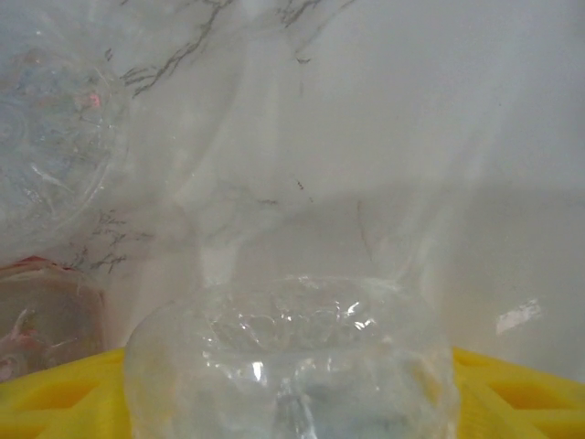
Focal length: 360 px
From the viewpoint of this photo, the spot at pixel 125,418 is 7.2 centimeters away.
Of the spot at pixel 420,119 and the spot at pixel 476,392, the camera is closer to the spot at pixel 476,392.
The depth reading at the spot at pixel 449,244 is 9.5 centimeters.
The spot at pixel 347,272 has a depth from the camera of 10.1 centimeters.
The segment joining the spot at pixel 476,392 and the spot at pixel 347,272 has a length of 4.3 centimeters.
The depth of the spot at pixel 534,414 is 5.9 centimeters.
